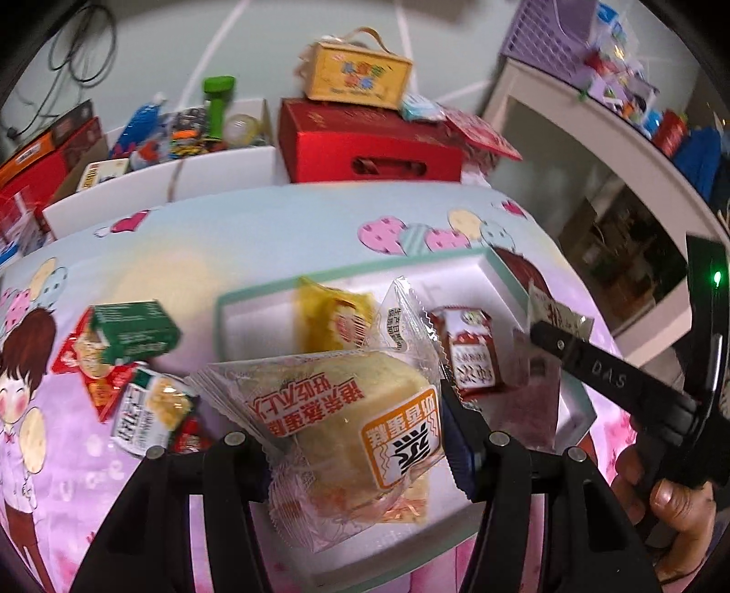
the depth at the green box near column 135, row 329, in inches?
Its depth is about 5.9 in.
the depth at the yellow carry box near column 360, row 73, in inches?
Its depth is about 16.0 in.
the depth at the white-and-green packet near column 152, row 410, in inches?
Its depth is about 5.4 in.
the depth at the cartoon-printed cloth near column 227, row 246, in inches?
Its depth is about 10.2 in.
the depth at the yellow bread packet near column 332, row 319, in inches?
Its depth is about 7.1 in.
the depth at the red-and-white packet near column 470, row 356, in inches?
Its depth is about 7.3 in.
